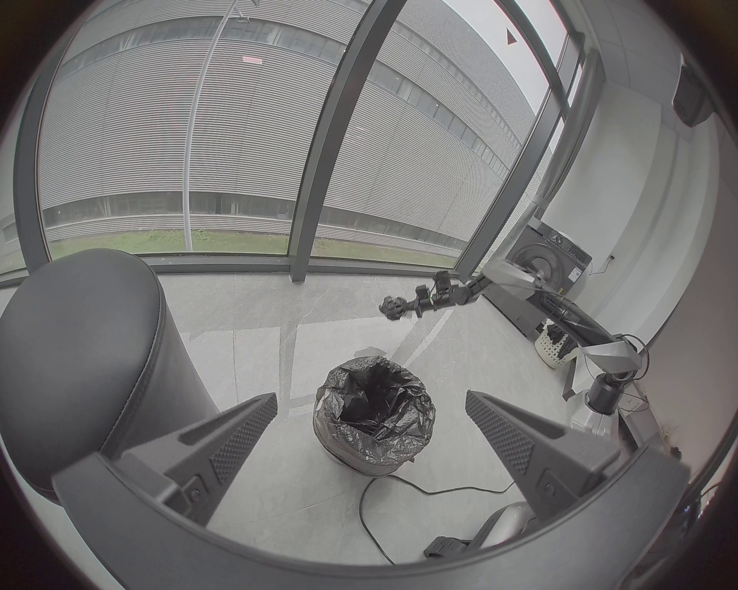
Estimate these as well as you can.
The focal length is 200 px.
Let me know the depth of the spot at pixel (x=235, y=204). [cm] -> 70.2cm
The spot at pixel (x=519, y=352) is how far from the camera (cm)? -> 115.3cm
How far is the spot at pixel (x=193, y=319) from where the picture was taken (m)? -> 0.566m
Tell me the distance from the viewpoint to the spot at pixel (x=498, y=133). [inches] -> 36.5in
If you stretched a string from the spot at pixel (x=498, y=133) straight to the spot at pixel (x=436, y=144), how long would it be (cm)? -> 56.5cm
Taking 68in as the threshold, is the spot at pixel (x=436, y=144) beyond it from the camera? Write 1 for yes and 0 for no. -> 0
